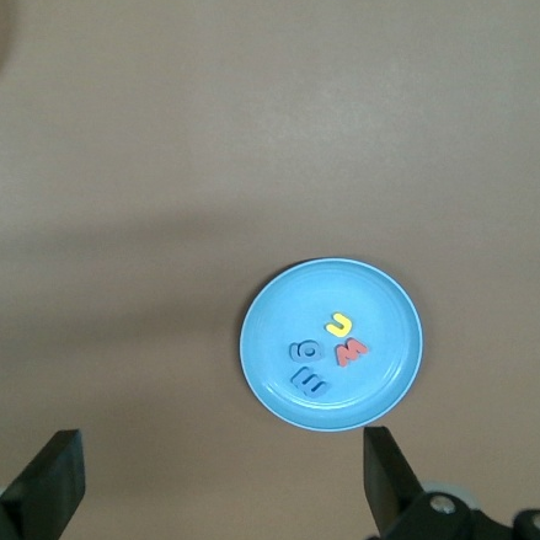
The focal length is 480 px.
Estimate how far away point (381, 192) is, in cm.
50.8
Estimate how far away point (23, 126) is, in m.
0.497
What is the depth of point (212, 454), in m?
0.567
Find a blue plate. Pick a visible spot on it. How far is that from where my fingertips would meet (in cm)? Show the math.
Where the fingertips would meet: at (224, 434), depth ≈ 16.4 cm
Blue plate: at (331, 338), depth ≈ 53.5 cm
Ahead = object depth - fingertip depth = 53.5 - 16.4 = 37.1 cm
Right of the fingertips ≈ 9.5 cm
Down from the fingertips ≈ 2.7 cm
Straight-line distance = √(ahead² + right² + down²) = √(37.1² + 9.5² + 2.7²) = 38.4 cm
